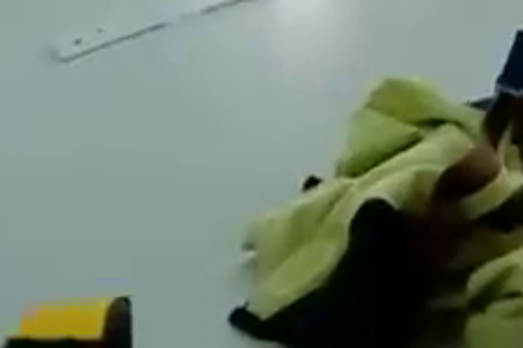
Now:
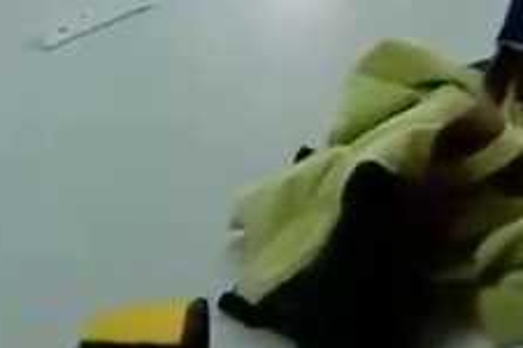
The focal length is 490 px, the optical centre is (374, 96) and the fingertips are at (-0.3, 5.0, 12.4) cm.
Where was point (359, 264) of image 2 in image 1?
[364, 288]
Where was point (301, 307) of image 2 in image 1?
[310, 325]
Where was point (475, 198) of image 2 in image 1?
[469, 234]
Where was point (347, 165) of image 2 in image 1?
[355, 200]
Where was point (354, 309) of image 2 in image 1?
[354, 331]
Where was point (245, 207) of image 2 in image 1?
[258, 232]
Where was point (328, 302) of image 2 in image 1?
[335, 322]
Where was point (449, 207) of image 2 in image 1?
[446, 242]
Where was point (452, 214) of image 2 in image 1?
[447, 248]
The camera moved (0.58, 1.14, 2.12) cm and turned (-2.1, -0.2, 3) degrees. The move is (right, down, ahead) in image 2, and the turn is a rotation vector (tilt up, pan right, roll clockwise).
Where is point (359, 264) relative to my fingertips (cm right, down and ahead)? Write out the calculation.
Same point in image 1: (364, 288)
Lens distortion: large, but it mostly cancels out here
With the camera's turn undone = (364, 288) rotated by (2.1, 0.2, -3) degrees = (375, 268)
Shift in x = 375 - 359 = 16 px
Pixels from centre = 375 - 374 = 1 px
Depth = (focal length * move right - pixels from centre * move ahead) / shift = (490 * 0.58 - 1 * 2.12) / 16 = (284.2 - 2.12) / 16 = 282.08 / 16 = 17.6 cm
Right of the camera ≈ -0.6 cm
Down from the camera ≈ 6.3 cm
From the fingertips = (right, down, depth) - fingertips = (-0.6, 6.3, 17.6) - (-0.3, 5.0, 12.4) = (-0.3, 1.3, 5.2) cm
Between the fingers? no
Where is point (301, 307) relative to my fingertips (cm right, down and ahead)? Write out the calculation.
Same point in image 1: (310, 325)
Lens distortion: large, but it mostly cancels out here
With the camera's turn undone = (310, 325) rotated by (2.1, 0.2, -3) degrees = (324, 306)
Shift in x = 324 - 301 = 23 px
Pixels from centre = 324 - 374 = -50 px
Depth = (focal length * move right - pixels from centre * move ahead) / shift = (490 * 0.58 - (-50) * 2.12) / 23 = (284.2 - (-106)) / 23 = 390.2 / 23 = 17.0 cm
Right of the camera ≈ -2.8 cm
Down from the camera ≈ 7.9 cm
From the fingertips = (right, down, depth) - fingertips = (-2.8, 7.9, 17.0) - (-0.3, 5.0, 12.4) = (-2.5, 2.9, 4.6) cm
Between the fingers? no
